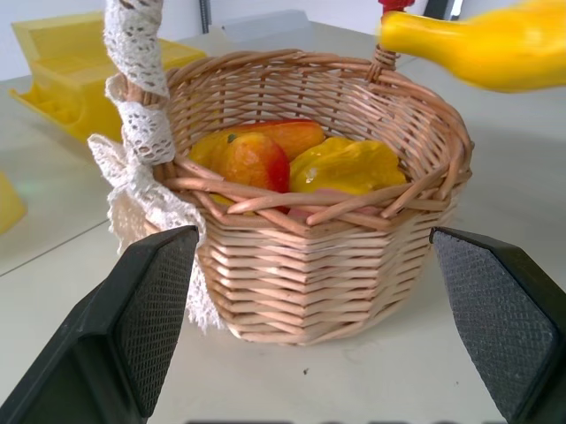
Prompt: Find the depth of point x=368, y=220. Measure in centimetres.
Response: 14.3 centimetres

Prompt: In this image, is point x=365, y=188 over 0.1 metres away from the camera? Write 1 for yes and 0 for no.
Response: 1

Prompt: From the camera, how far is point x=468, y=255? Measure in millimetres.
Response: 83 millimetres

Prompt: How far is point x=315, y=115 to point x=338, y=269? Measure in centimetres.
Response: 18.5 centimetres

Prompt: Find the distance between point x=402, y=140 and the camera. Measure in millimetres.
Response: 264 millimetres

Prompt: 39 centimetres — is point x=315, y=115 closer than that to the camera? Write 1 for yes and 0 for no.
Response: 1

